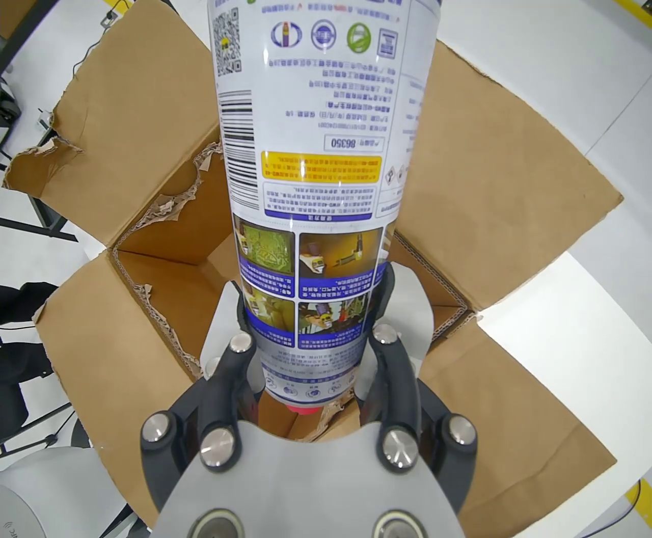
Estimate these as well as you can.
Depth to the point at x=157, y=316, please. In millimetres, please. 261 mm
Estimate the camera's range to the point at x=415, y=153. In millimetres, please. 194 mm
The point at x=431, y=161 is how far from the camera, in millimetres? 191 mm
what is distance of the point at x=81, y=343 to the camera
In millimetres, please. 248 mm
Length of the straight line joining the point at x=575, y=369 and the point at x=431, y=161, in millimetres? 353 mm
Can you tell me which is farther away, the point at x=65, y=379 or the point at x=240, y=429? The point at x=65, y=379
